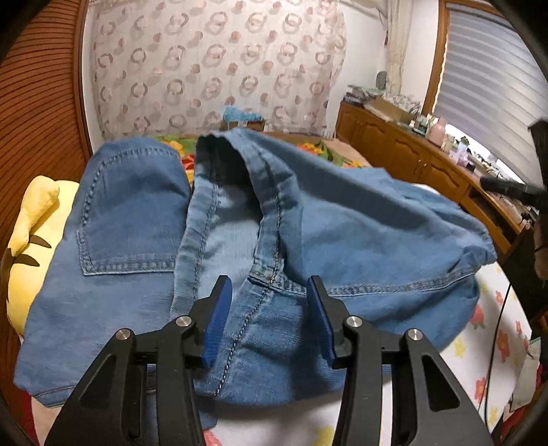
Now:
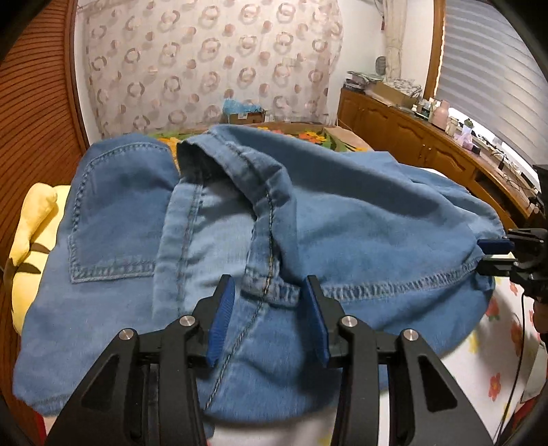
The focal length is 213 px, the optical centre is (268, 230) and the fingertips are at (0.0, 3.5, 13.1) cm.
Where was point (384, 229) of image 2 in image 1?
[377, 239]
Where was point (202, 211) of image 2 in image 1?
[218, 210]
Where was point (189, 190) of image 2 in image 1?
[208, 188]
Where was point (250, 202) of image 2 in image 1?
[258, 203]
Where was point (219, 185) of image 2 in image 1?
[231, 188]
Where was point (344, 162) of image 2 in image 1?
[343, 176]
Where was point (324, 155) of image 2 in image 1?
[326, 167]
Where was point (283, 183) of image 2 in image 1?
[293, 189]
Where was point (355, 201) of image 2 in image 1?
[352, 212]
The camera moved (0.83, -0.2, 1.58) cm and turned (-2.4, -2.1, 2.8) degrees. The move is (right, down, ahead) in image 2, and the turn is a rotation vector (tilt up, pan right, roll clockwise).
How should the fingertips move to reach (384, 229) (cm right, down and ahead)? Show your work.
Match in image 1: (377, 239)
Lens distortion: too large to triangulate
Depth by eye ≈ 14.4 cm
Right of the camera ≈ 8.8 cm
Down from the camera ≈ -0.1 cm
Offset = (right, down, depth) - fingertips = (8.8, -0.1, 14.4) - (0.0, 3.5, 13.1) = (8.8, -3.6, 1.3) cm
If I closed now, would that point be between the fingertips? no
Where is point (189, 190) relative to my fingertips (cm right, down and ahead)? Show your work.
Match in image 1: (208, 188)
Lens distortion: too large to triangulate
Depth by eye ≈ 14.8 cm
Right of the camera ≈ -5.9 cm
Down from the camera ≈ -3.0 cm
Offset = (right, down, depth) - fingertips = (-5.9, -3.0, 14.8) - (0.0, 3.5, 13.1) = (-5.9, -6.5, 1.7) cm
If I closed now, would that point be between the fingertips? no
